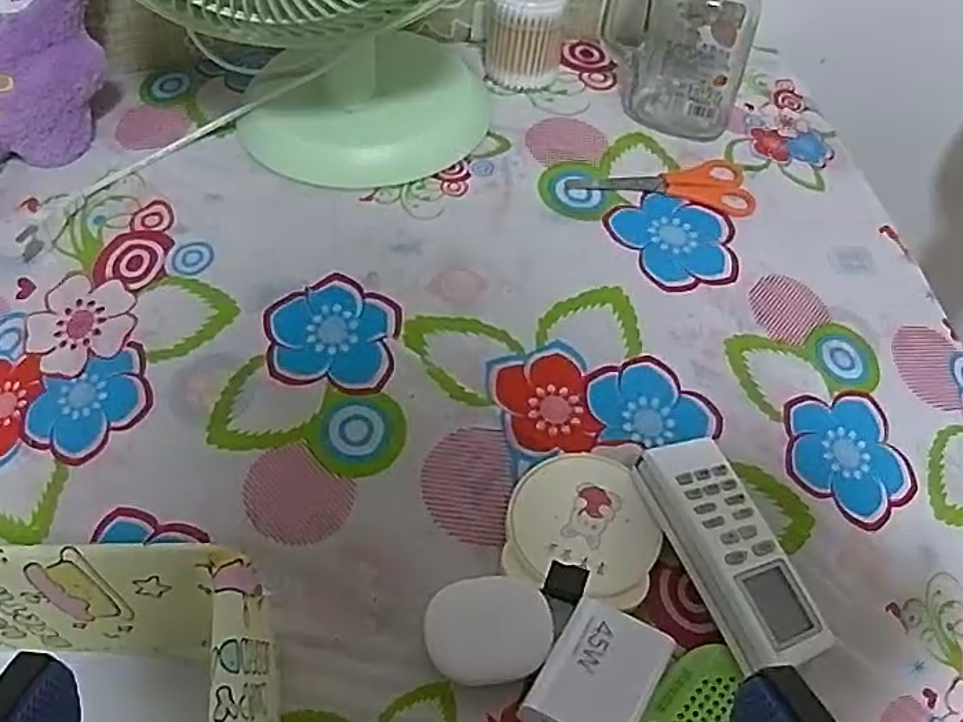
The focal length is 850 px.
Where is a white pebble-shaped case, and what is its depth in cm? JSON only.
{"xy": [484, 630], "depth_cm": 35.1}
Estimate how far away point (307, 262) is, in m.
0.489
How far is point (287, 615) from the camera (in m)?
0.371
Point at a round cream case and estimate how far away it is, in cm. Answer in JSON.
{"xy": [577, 518], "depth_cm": 38.5}
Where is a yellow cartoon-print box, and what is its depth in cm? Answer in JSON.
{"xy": [62, 608], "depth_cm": 30.4}
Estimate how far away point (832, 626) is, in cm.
36.0
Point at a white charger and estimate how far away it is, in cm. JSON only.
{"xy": [595, 660], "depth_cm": 33.1}
